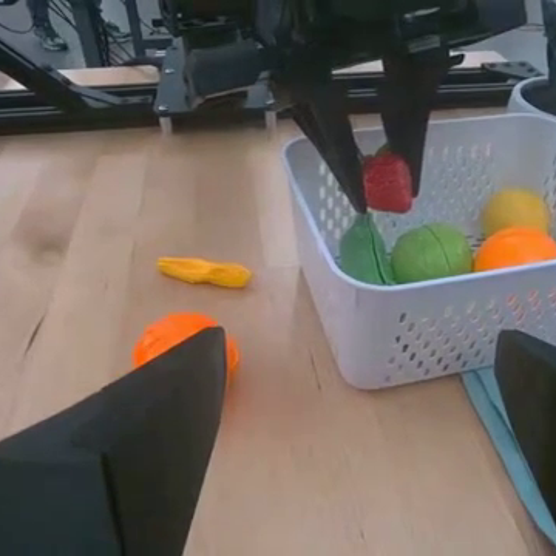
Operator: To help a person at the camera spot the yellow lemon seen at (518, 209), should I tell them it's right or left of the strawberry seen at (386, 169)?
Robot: Right.
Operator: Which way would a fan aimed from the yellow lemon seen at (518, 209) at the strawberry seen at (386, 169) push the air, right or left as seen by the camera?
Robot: Left.
